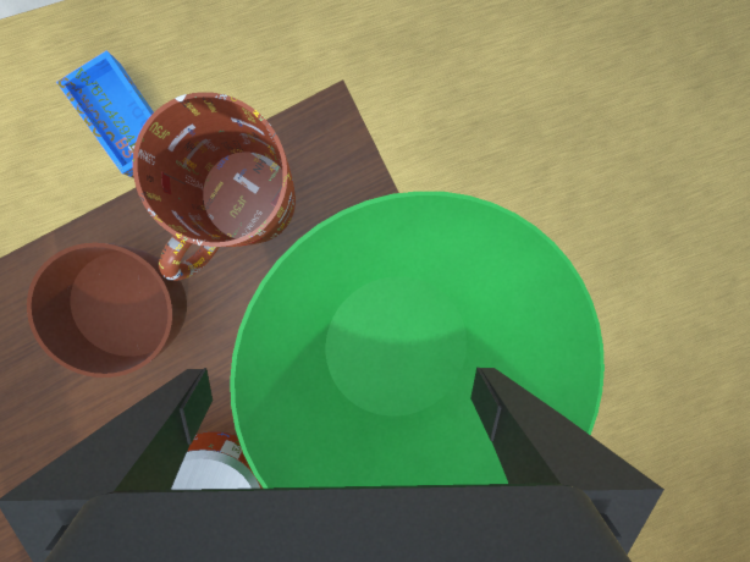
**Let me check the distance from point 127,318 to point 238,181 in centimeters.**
13.0

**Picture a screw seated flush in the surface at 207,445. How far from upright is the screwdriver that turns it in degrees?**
89

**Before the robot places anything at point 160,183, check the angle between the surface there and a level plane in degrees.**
89

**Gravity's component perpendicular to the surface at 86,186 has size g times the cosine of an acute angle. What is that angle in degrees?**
0

